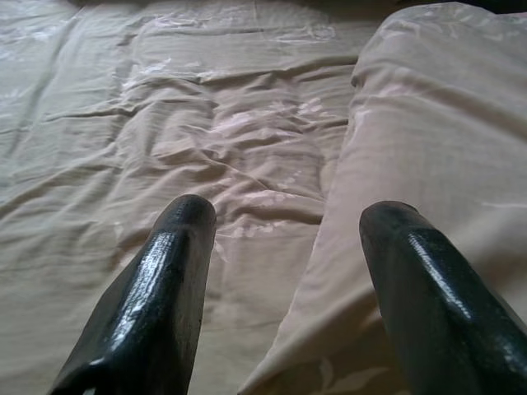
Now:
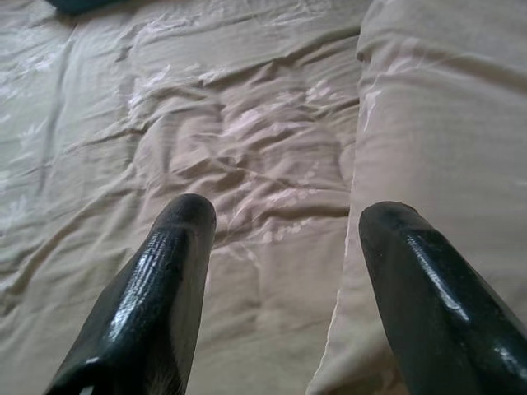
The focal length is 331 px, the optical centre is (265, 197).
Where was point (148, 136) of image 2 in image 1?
[136, 119]
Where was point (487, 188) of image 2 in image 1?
[457, 205]
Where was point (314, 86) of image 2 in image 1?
[307, 102]
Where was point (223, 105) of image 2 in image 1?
[216, 104]
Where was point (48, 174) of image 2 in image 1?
[23, 138]
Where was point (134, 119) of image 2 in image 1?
[125, 102]
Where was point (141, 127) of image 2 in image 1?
[130, 110]
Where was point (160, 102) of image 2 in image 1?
[154, 90]
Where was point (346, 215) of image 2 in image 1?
[318, 223]
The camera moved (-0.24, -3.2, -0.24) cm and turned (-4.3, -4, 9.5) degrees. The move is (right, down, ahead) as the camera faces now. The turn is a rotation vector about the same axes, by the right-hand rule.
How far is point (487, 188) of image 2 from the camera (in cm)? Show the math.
Match in image 1: (457, 205)
Lens distortion: small
With the camera's turn undone = (457, 205) rotated by (4.3, 4, -9.5) degrees = (487, 145)
Disparity in y = 145 - 188 = -43 px
Pixels from centre = 145 - 197 = -52 px
Depth = (focal length × move down - pixels from centre × move ahead) / disparity = (331 × (-3.2) - (-52) × (-0.24)) / (-43) = (-1059.2 - 12.48) / (-43) = -1071.68 / (-43) = 24.9 cm
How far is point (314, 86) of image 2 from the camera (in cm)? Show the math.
Match in image 1: (307, 102)
Lens distortion: small
With the camera's turn undone = (307, 102) rotated by (4.3, 4, -9.5) degrees = (313, 66)
Disparity in y = 66 - 86 = -20 px
Pixels from centre = 66 - 197 = -131 px
Depth = (focal length × move down - pixels from centre × move ahead) / disparity = (331 × (-3.2) - (-131) × (-0.24)) / (-20) = (-1059.2 - 31.44) / (-20) = -1090.64 / (-20) = 54.5 cm
